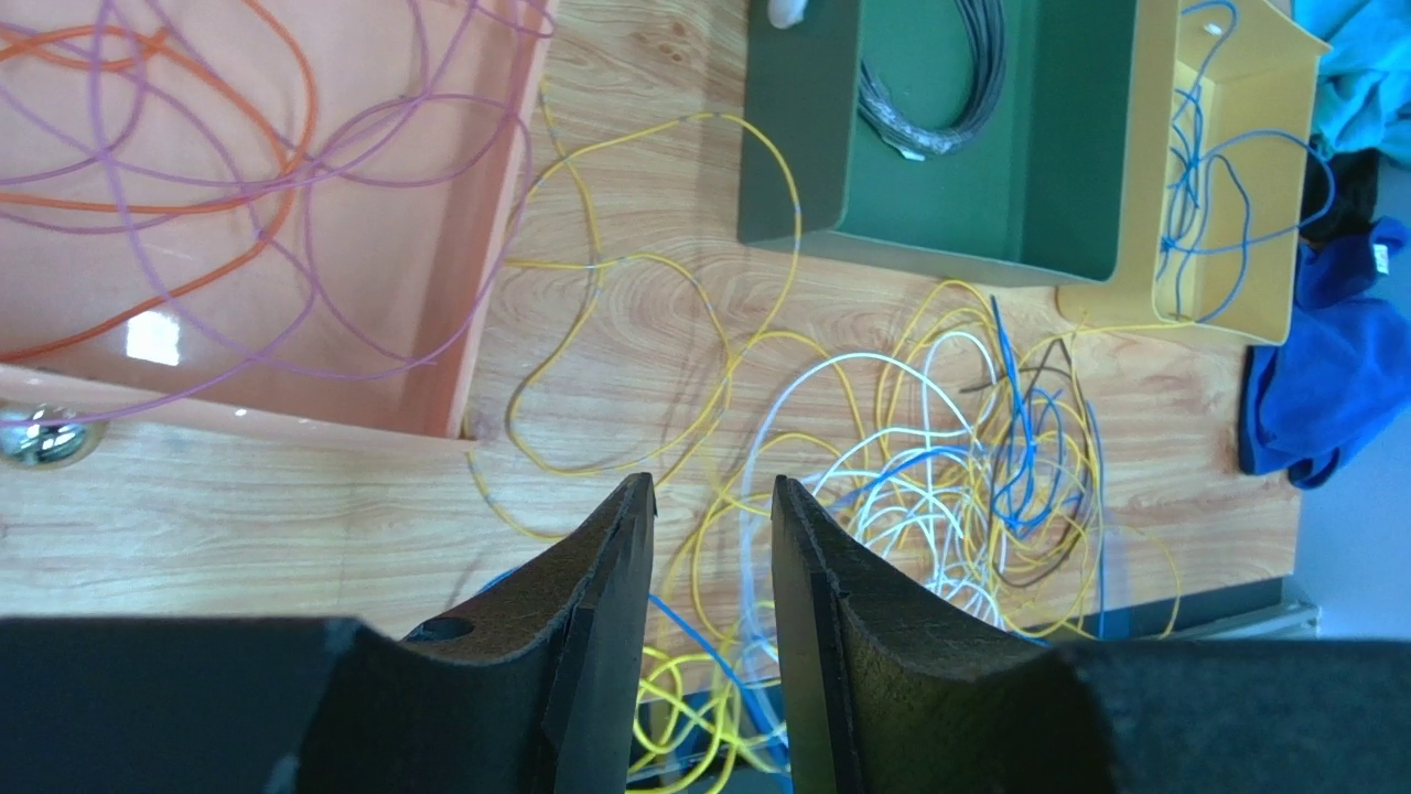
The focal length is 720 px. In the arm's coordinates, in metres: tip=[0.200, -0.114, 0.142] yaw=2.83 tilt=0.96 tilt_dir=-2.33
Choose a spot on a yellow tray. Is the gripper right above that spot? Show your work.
Yellow tray: pixel (1156, 182)
Going straight down, the gripper lands at: (517, 439)
Error right in the picture ≈ 0.330 m
Error up in the picture ≈ 0.133 m
Picture right, in the arm's axes = (cos(yaw), sin(yaw)) = (cos(2.83), sin(2.83)) = (-0.952, 0.307)
Picture up, in the arm's axes = (-sin(yaw), cos(yaw)) = (-0.307, -0.952)
Move = error right * picture right + error up * picture up = 0.330 * (-0.952, 0.307) + 0.133 * (-0.307, -0.952) = (-0.355, -0.025) m
Target = tip + move = (0.200, -0.114) + (-0.355, -0.025) = (-0.155, -0.139) m
Length of the move = sqrt((-0.355)^2 + (-0.025)^2) = 0.356 m
Lined up (within 0.02 m)? 0.356 >= 0.02, so no
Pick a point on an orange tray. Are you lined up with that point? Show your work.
Orange tray: pixel (491, 245)
Going straight down, the gripper lands at: (517, 439)
Error right in the picture ≈ -0.019 m
Error up in the picture ≈ 0.064 m
Picture right, in the arm's axes = (cos(yaw), sin(yaw)) = (cos(2.83), sin(2.83)) = (-0.952, 0.307)
Picture up, in the arm's axes = (-sin(yaw), cos(yaw)) = (-0.307, -0.952)
Move = error right * picture right + error up * picture up = -0.019 * (-0.952, 0.307) + 0.064 * (-0.307, -0.952) = (-0.002, -0.067) m
Target = tip + move = (0.200, -0.114) + (-0.002, -0.067) = (0.198, -0.181) m
Length of the move = sqrt((-0.002)^2 + (-0.067)^2) = 0.067 m
Lined up (within 0.02 m)? 0.067 >= 0.02, so no
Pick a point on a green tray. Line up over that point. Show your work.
Green tray: pixel (811, 132)
Going straight down, the gripper lands at: (517, 439)
Error right in the picture ≈ 0.095 m
Error up in the picture ≈ 0.116 m
Picture right, in the arm's axes = (cos(yaw), sin(yaw)) = (cos(2.83), sin(2.83)) = (-0.952, 0.307)
Picture up, in the arm's axes = (-sin(yaw), cos(yaw)) = (-0.307, -0.952)
Move = error right * picture right + error up * picture up = 0.095 * (-0.952, 0.307) + 0.116 * (-0.307, -0.952) = (-0.126, -0.081) m
Target = tip + move = (0.200, -0.114) + (-0.126, -0.081) = (0.074, -0.195) m
Length of the move = sqrt((-0.126)^2 + (-0.081)^2) = 0.150 m
Lined up to begin with (within 0.02 m)? 0.150 >= 0.02, so no
